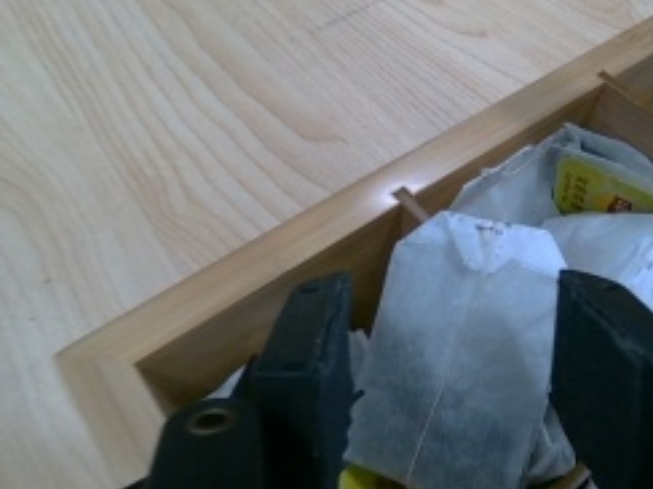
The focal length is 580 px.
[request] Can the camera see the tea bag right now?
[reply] yes
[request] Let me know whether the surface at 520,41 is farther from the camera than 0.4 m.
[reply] no
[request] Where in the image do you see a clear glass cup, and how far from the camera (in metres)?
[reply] no clear glass cup visible
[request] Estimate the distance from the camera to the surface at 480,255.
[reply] ~0.103 m
